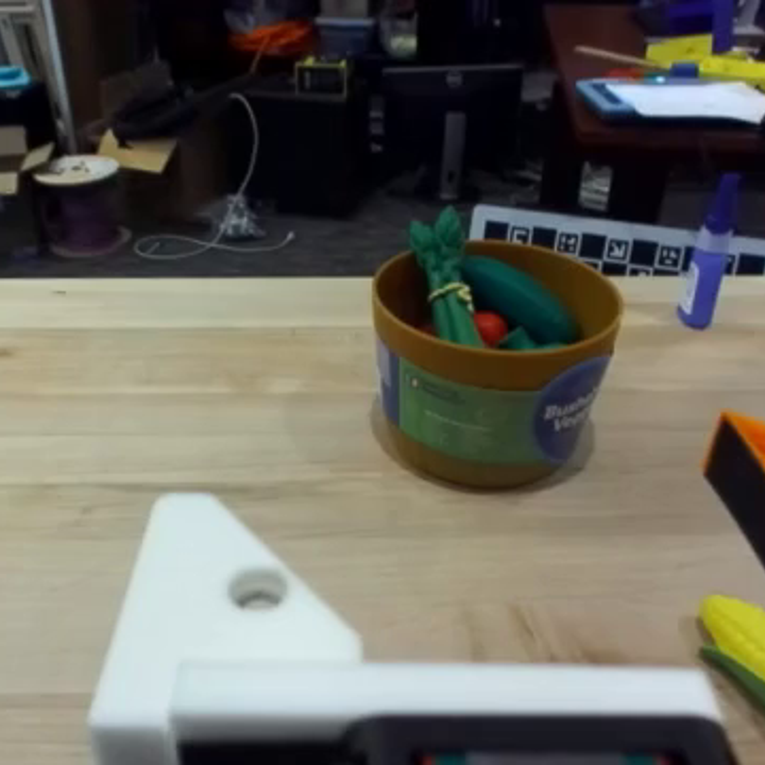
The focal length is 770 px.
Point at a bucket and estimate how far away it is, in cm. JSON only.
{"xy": [483, 406], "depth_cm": 40.2}
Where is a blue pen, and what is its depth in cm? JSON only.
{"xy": [706, 275], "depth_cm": 58.8}
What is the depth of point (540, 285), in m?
0.482
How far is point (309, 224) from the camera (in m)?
3.112
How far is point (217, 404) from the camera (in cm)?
52.1
